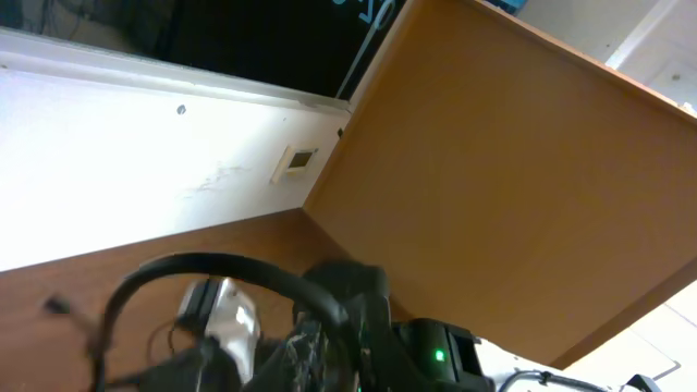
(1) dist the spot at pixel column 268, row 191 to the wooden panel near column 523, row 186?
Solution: About 677 mm.
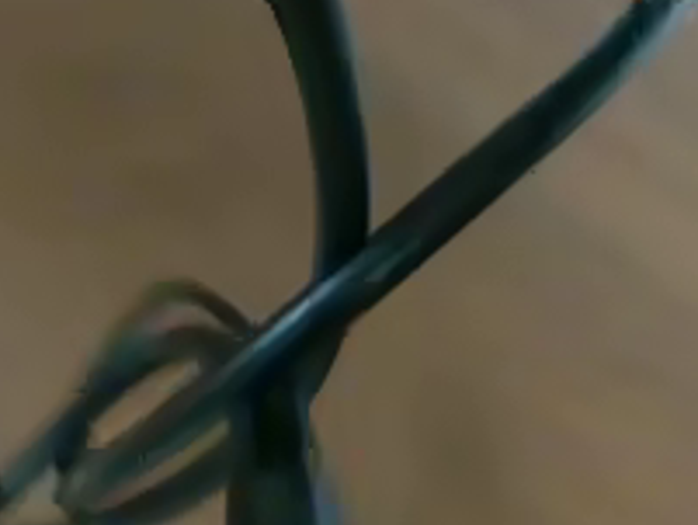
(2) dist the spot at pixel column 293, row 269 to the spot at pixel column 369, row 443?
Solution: About 74 mm.
